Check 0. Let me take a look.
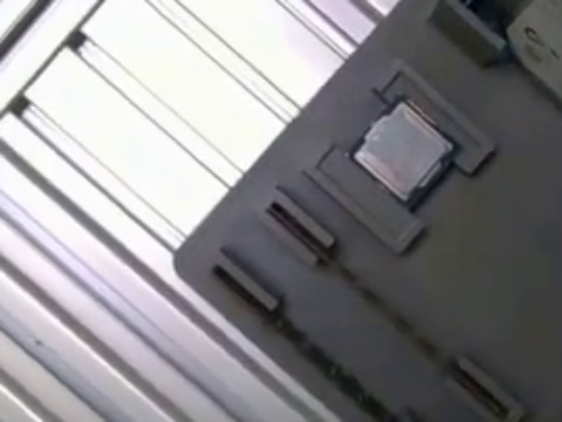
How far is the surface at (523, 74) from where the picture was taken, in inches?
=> Roughly 14.3 in
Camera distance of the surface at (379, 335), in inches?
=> Roughly 14.3 in
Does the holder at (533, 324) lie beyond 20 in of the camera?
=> No
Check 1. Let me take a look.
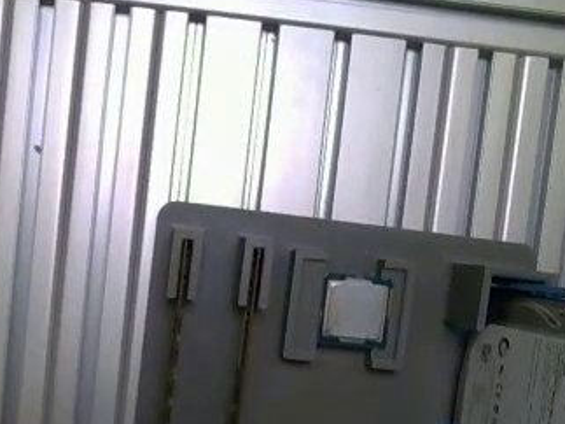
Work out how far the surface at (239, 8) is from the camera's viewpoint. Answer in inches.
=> Roughly 14.9 in
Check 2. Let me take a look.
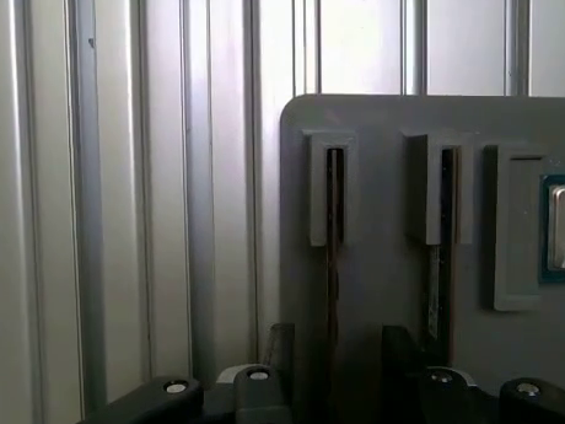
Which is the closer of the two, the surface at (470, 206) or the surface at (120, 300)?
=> The surface at (470, 206)
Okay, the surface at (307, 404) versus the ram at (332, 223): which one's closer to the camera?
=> The ram at (332, 223)
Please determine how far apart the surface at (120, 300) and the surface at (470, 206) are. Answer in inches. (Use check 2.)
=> Roughly 4.9 in
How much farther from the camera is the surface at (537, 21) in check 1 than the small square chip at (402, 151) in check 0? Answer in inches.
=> 2.2 in
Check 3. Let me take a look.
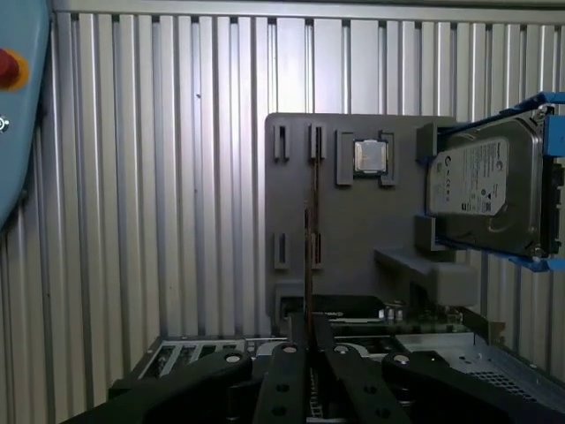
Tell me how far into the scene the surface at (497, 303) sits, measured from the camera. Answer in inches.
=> Roughly 15.4 in
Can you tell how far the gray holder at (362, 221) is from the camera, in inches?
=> Roughly 14.5 in
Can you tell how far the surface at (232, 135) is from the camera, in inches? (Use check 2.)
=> Roughly 6.9 in
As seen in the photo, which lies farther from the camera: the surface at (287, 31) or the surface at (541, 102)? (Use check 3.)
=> The surface at (287, 31)
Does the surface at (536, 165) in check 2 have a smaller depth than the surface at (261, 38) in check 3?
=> Yes
